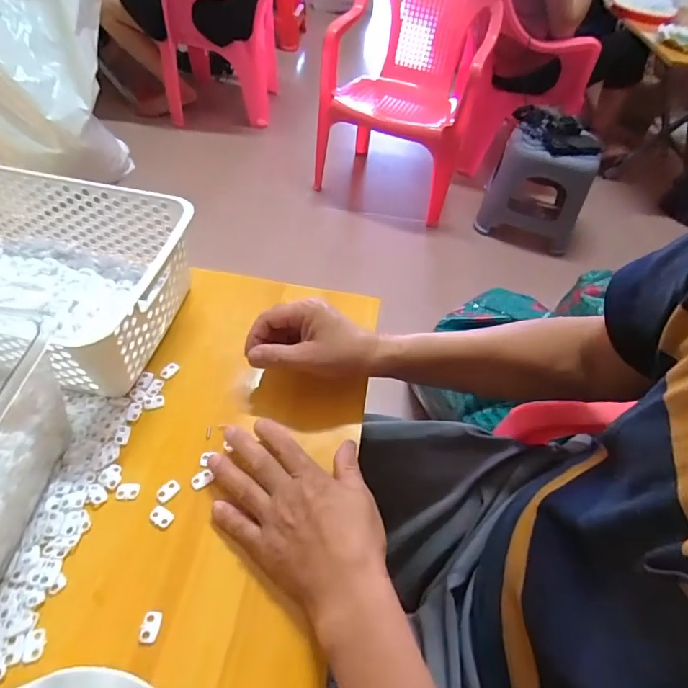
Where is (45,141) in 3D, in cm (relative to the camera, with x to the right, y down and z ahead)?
(-82.8, -56.6, 122.9)

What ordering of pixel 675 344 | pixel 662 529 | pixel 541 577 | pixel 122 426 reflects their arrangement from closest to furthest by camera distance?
pixel 662 529
pixel 675 344
pixel 541 577
pixel 122 426

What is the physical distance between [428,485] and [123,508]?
11.81 inches

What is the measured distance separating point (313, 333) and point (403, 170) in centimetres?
145.7

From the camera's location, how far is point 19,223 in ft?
1.76

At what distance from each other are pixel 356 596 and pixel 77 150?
1406 millimetres

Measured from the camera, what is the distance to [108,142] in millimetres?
1361

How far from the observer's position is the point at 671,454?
253 mm

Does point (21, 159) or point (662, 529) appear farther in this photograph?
point (21, 159)

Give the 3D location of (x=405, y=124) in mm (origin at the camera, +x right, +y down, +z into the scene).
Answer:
(174, -624, 1233)

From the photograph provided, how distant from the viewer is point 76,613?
14.00 inches

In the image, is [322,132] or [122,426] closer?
[122,426]

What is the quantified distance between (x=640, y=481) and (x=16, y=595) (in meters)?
0.44

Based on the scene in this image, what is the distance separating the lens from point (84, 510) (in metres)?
0.40

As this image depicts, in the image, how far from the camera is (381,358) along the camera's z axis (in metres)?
0.45

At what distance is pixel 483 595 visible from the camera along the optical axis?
43.7cm

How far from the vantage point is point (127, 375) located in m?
0.44

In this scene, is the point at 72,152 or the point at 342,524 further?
the point at 72,152

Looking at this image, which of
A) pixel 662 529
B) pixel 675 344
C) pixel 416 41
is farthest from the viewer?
pixel 416 41

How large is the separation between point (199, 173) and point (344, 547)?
1759 mm

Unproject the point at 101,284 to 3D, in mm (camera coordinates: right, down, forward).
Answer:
(-272, -69, 508)

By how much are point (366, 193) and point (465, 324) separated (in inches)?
41.97

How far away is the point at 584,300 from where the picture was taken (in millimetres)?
923
